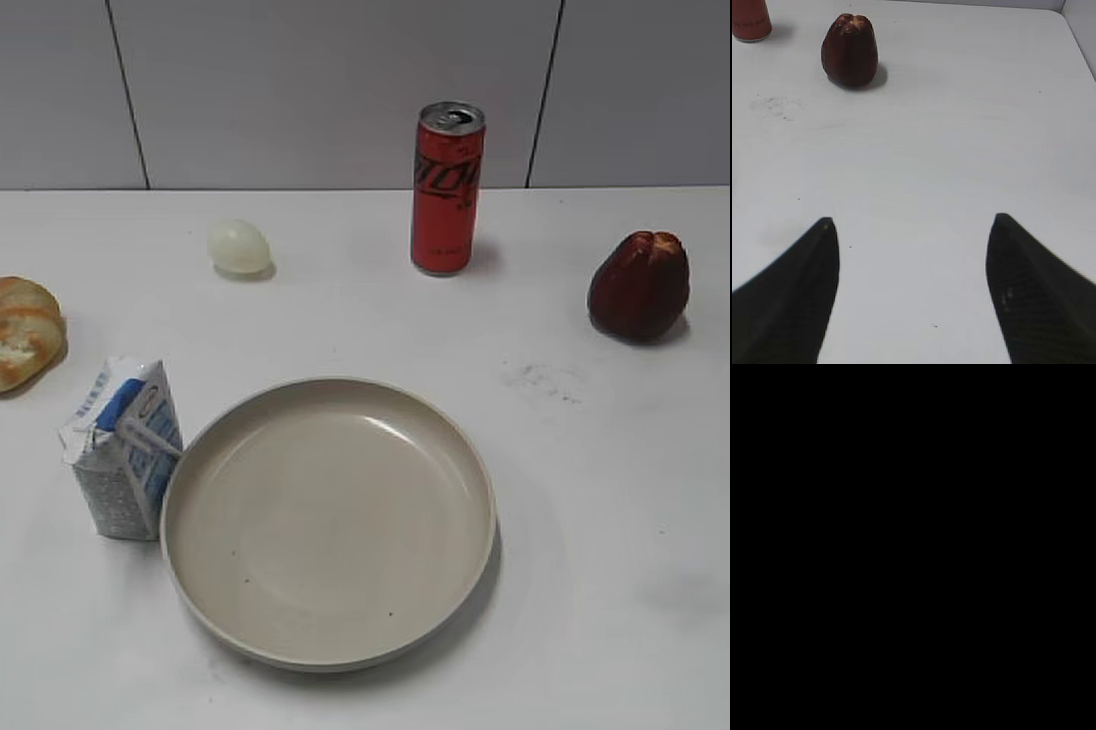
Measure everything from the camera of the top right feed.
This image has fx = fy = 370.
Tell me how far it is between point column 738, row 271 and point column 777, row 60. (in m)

0.309

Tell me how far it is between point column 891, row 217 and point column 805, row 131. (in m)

0.157

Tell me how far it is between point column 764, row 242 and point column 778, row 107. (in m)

0.184

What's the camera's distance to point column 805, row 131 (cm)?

43.2

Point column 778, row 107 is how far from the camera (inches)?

18.0

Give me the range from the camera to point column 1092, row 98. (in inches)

18.2

